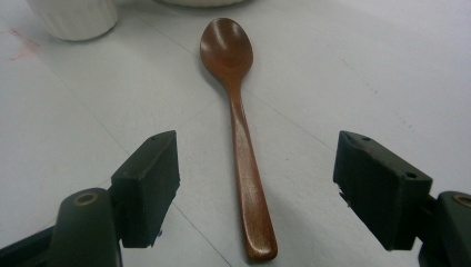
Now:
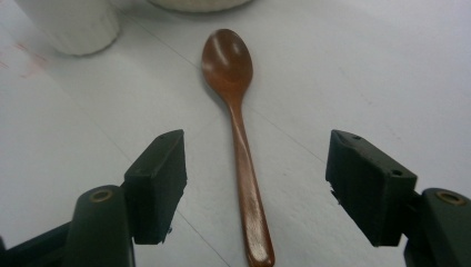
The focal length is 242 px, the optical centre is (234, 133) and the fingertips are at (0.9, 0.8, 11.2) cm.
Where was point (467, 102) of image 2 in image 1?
out of view
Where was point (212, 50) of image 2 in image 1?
[211, 36]
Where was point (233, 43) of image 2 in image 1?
[234, 30]
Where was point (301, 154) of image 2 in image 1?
[305, 139]
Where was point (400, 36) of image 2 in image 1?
[401, 33]
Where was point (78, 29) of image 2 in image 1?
[74, 10]
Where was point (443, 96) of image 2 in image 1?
[452, 87]
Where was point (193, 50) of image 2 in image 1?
[192, 40]
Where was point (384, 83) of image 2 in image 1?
[390, 75]
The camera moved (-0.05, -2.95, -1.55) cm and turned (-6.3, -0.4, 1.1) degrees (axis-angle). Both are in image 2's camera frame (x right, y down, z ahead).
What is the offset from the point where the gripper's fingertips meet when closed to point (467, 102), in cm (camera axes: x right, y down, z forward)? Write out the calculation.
In image 1: out of view, so can't triangulate
Estimated depth: about 20.0 cm
Right of the camera = (x - centre x) * depth / focal length = (467 - 234) * 20.0 / 242 = 19.3 cm
Down from the camera = (y - centre y) * depth / focal length = (102 - 133) * 20.0 / 242 = -2.6 cm
From the fingertips = (right, down, depth) - fingertips = (19.3, -2.6, 20.0) - (0.9, 0.8, 11.2) = (18.4, -3.4, 8.8) cm
Between the fingers? no
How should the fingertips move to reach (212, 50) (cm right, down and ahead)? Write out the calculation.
In image 1: (211, 36)
Lens distortion: small
With the camera's turn undone = (211, 36) rotated by (6.3, 0.4, -1.1) degrees = (209, 4)
Parallax in y = 4 - 50 = -46 px
Pixels from centre = 4 - 133 = -129 px
Depth = (focal length * move down - pixels from centre * move ahead) / parallax = (242 * (-2.95) - (-129) * (-1.55)) / (-46) = (-713.9 - 199.95) / (-46) = -913.85 / (-46) = 19.9 cm
Right of the camera = (x - centre x) * depth / focal length = (212 - 234) * 19.9 / 242 = -1.8 cm
Down from the camera = (y - centre y) * depth / focal length = (50 - 133) * 19.9 / 242 = -6.8 cm
From the fingertips = (right, down, depth) - fingertips = (-1.8, -6.8, 19.9) - (0.9, 0.8, 11.2) = (-2.7, -7.6, 8.7) cm
Between the fingers? no
